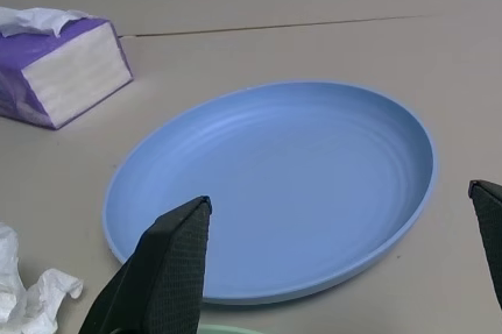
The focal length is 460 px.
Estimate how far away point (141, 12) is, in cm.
64.0
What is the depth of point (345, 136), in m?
0.317
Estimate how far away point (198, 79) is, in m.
0.447
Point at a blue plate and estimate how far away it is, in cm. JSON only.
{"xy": [316, 171], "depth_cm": 29.7}
